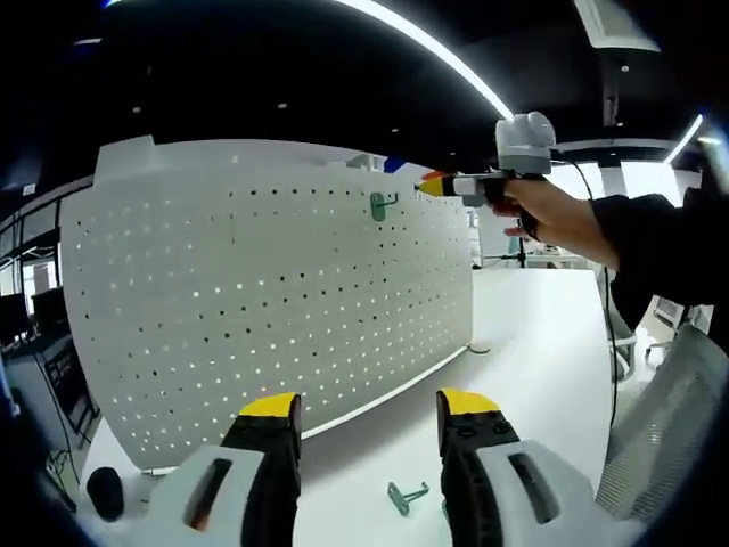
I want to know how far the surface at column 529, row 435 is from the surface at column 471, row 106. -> 366.8cm.
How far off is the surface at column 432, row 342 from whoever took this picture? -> 44.6cm.
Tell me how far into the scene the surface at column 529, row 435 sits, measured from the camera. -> 21.8cm.
